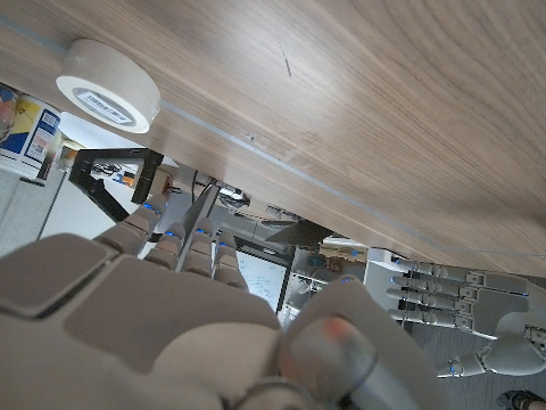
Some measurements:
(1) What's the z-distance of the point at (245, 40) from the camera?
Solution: approximately 23.3 centimetres
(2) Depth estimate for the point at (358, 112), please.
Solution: approximately 28.7 centimetres
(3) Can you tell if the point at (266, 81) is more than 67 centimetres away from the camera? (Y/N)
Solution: N
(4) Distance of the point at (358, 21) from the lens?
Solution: approximately 19.6 centimetres
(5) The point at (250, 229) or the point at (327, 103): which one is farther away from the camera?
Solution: the point at (250, 229)
